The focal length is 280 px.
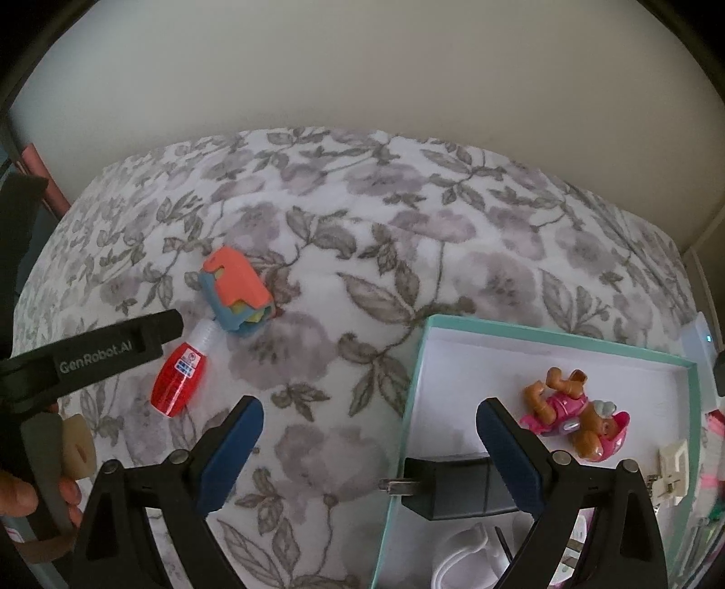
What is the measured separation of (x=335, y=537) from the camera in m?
0.125

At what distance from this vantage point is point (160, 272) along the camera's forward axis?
0.209 meters

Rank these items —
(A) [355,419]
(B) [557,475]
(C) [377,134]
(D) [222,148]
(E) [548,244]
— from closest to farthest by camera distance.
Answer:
(B) [557,475]
(A) [355,419]
(E) [548,244]
(C) [377,134]
(D) [222,148]

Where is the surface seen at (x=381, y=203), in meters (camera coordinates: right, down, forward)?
(0.012, -0.101, 0.228)

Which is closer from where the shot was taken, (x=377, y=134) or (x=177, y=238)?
(x=177, y=238)

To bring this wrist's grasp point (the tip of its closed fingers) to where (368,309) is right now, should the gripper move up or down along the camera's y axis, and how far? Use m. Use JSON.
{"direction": "up", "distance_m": 0.043}

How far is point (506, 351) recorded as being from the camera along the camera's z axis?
0.164 meters

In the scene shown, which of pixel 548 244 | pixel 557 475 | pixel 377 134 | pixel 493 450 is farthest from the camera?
pixel 377 134

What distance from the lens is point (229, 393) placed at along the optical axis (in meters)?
0.165

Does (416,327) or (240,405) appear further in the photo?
(416,327)

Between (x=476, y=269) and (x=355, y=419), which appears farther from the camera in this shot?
(x=476, y=269)

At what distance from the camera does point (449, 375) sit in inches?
6.35

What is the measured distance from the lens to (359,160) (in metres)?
0.260

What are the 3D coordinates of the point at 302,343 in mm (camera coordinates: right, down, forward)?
(-43, 16, 177)

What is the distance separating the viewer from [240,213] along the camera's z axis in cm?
23.2

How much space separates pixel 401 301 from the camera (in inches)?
7.38

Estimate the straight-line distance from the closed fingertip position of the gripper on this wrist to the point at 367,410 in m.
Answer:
0.034

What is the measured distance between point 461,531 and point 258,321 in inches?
7.29

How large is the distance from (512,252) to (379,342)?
5.27 inches

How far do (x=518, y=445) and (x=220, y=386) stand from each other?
175 mm

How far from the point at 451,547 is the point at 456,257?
18.3cm

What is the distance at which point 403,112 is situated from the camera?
28.2 cm

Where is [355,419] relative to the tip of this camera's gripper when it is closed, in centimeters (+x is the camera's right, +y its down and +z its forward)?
(-0.9, 2.2, 2.7)

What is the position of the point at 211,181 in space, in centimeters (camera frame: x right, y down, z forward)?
(-18.9, -16.8, 26.9)

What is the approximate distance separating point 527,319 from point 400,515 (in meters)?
0.154

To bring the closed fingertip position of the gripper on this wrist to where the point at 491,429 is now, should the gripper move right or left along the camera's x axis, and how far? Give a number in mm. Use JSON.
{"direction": "right", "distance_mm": 46}

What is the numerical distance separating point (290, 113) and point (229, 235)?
0.242 metres
